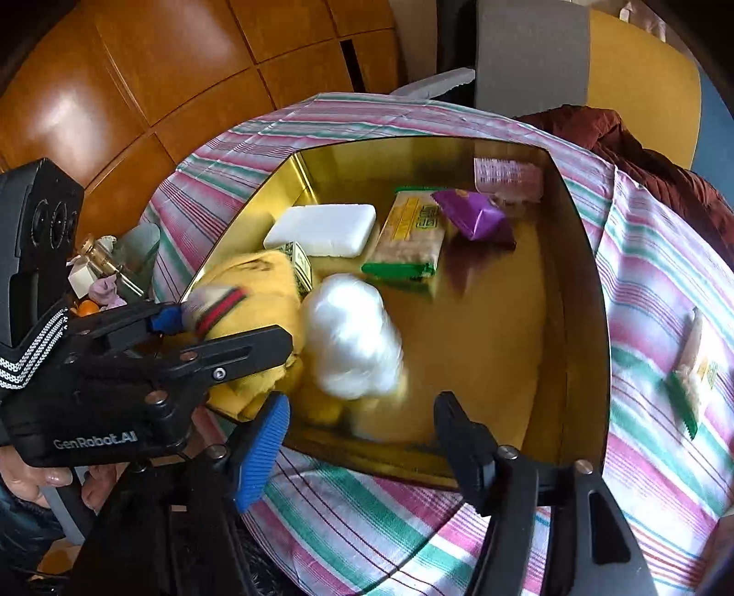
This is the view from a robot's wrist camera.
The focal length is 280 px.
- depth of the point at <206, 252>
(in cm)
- Roughly 30.5 cm.
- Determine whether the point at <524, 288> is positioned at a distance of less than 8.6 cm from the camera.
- No
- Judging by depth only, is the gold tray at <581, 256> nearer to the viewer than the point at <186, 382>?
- No
